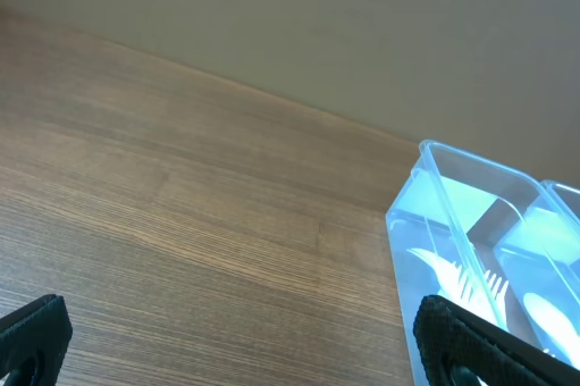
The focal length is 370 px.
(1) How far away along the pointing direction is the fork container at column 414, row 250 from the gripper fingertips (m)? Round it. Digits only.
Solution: 0.21
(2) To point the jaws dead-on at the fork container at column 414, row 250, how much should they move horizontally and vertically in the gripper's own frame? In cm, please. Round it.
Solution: 16 right, 13 down
